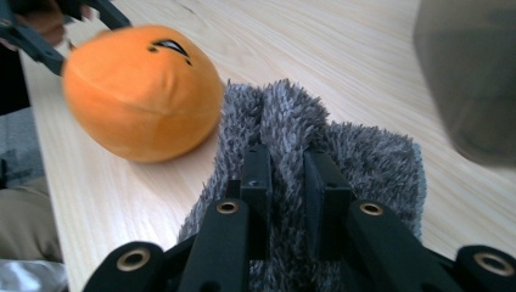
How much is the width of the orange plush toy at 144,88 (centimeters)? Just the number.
10.7
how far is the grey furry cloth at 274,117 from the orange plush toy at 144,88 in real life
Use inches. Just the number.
4.8
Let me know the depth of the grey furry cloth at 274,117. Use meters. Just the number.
0.094
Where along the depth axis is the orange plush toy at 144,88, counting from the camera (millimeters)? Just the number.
178
